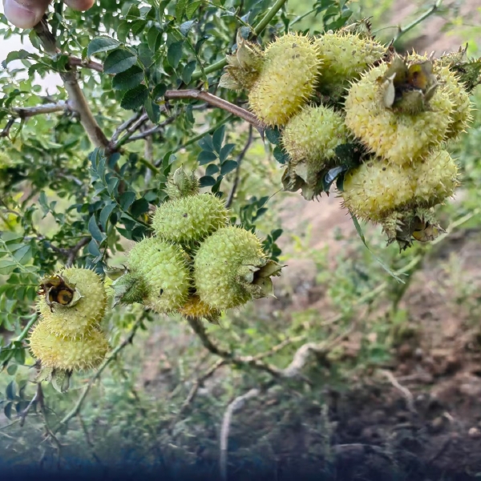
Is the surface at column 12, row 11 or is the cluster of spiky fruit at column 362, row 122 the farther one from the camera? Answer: surface at column 12, row 11
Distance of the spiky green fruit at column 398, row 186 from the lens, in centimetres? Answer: 24.4
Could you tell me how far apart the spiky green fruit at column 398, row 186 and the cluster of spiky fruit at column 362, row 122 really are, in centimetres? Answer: 2.4
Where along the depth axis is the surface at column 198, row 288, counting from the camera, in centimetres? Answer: 28.1
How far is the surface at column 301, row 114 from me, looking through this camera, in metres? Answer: 0.260
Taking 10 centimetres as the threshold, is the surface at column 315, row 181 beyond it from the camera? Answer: yes
